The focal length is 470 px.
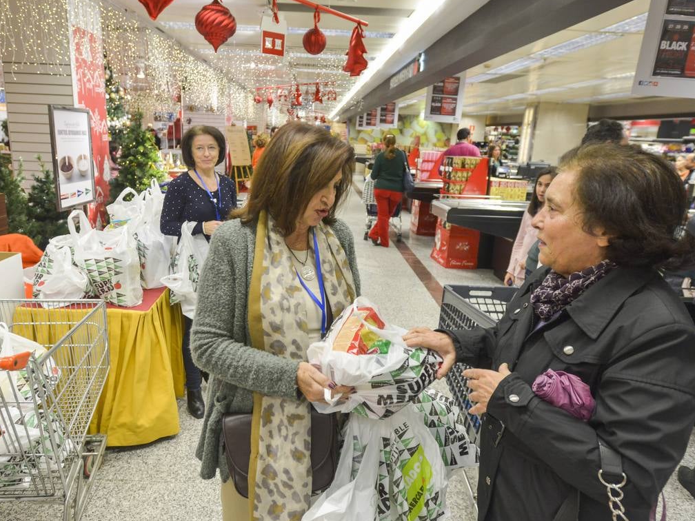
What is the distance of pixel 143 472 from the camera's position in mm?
2502

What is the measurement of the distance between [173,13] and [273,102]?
643 inches

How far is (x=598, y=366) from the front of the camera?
1.10 m

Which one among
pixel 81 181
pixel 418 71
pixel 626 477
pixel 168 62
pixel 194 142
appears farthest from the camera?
pixel 168 62

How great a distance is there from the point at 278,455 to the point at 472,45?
5.64 m

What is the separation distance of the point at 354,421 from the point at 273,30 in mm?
5157

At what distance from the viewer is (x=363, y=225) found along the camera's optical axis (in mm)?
10687

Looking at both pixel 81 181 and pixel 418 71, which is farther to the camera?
pixel 418 71

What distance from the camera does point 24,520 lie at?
6.85ft

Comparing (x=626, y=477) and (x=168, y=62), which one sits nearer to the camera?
(x=626, y=477)

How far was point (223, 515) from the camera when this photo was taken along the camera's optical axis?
4.78ft

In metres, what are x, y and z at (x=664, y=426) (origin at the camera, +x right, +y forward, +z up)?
(0.64, 0.99, -0.34)

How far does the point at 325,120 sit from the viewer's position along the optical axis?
100 feet

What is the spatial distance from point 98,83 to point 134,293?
3950 mm

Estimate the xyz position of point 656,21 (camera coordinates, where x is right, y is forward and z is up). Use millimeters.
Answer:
(1889, 3076, 1470)

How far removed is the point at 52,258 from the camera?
8.03ft

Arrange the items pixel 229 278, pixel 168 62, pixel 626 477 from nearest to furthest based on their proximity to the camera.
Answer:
1. pixel 626 477
2. pixel 229 278
3. pixel 168 62

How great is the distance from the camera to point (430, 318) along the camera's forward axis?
16.2 feet

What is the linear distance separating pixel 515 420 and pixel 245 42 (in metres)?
10.5

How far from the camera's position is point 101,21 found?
7.22 metres

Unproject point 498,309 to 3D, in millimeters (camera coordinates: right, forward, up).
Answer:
(766, 2468, -254)

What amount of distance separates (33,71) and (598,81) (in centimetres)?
1291

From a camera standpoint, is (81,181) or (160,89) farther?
(160,89)
